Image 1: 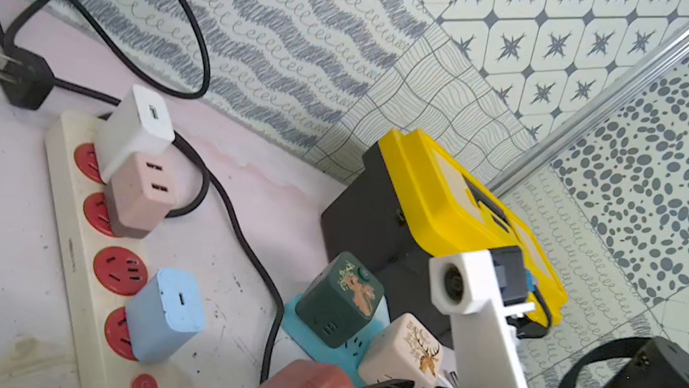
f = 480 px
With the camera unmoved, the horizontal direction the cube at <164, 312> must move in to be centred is right.
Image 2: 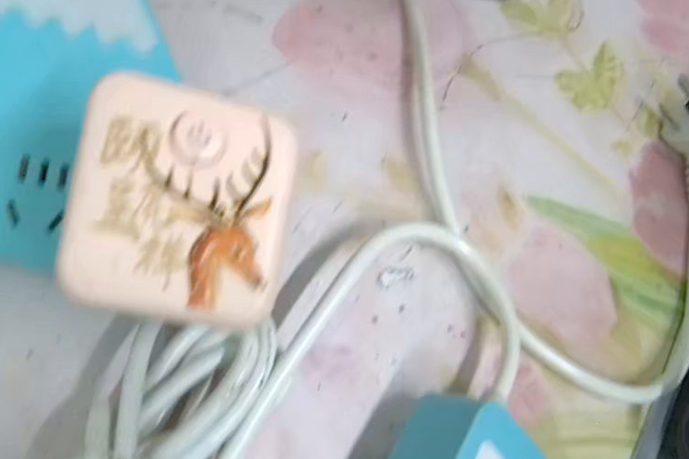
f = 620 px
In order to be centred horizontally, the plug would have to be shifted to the right.
